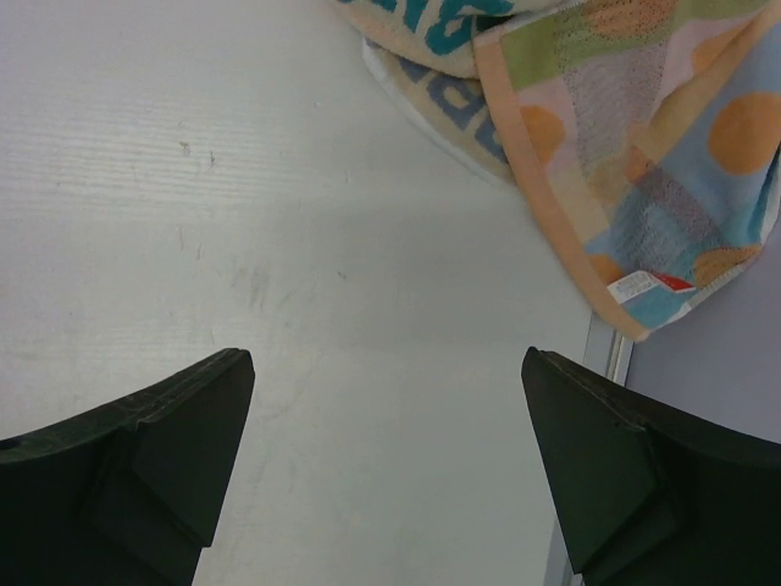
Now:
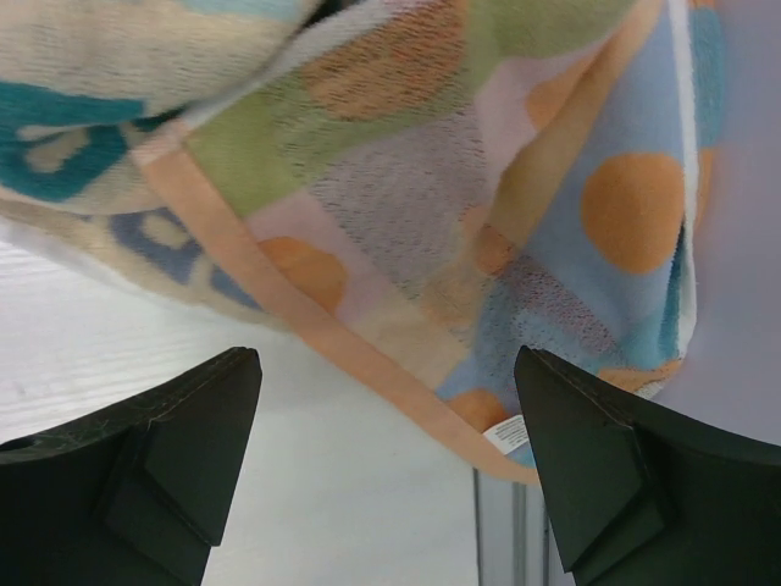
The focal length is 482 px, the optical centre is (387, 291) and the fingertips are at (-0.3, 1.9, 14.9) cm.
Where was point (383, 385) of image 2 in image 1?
[552, 227]
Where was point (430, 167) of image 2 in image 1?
[624, 83]
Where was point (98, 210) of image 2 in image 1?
[445, 68]
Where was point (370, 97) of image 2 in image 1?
[618, 24]
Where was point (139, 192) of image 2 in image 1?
[468, 63]
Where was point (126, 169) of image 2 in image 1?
[468, 47]
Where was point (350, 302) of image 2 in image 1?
[554, 163]
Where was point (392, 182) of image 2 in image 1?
[603, 86]
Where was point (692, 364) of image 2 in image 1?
[768, 253]
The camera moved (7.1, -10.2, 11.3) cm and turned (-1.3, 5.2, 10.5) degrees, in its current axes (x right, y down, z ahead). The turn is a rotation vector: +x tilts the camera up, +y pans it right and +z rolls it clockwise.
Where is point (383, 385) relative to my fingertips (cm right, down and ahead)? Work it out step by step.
In image 1: (552, 227)
Lens distortion: small
Without the rotation = (552, 227) rotated by (1.3, -5.2, -10.5) degrees = (490, 193)
Parallax in y = 193 - 385 = -192 px
Pixels from centre = 193 - 291 = -98 px
Depth = (focal length * move down - pixels from centre * move ahead) / parallax = (482 * (-10.2) - (-98) * 11.3) / (-192) = (-4916.4 - (-1107.4)) / (-192) = -3809 / (-192) = 19.8 cm
Right of the camera = (x - centre x) * depth / focal length = (383 - 387) * 19.8 / 482 = -0.2 cm
Down from the camera = (y - centre y) * depth / focal length = (385 - 291) * 19.8 / 482 = 3.9 cm
From the fingertips = (right, down, depth) - fingertips = (-0.2, 3.9, 19.8) - (-0.3, 1.9, 14.9) = (0.1, 2.0, 4.9) cm
Would the fingertips close on that exact spot? no
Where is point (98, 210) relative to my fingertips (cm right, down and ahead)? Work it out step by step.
In image 1: (445, 68)
Lens distortion: small
Without the rotation = (445, 68) rotated by (1.3, -5.2, -10.5) degrees = (359, 52)
Parallax in x = 359 - 98 = 261 px
Pixels from centre = 359 - 387 = -28 px
Depth = (focal length * move right - pixels from centre * move ahead) / parallax = (482 * 7.1 - (-28) * 11.3) / 261 = (3422.2 - (-316.4)) / 261 = 3738.6 / 261 = 14.3 cm
Right of the camera = (x - centre x) * depth / focal length = (98 - 387) * 14.3 / 482 = -8.6 cm
Down from the camera = (y - centre y) * depth / focal length = (210 - 291) * 14.3 / 482 = -2.4 cm
From the fingertips = (right, down, depth) - fingertips = (-8.6, -2.4, 14.3) - (-0.3, 1.9, 14.9) = (-8.3, -4.3, -0.6) cm
Would the fingertips close on that exact spot? no
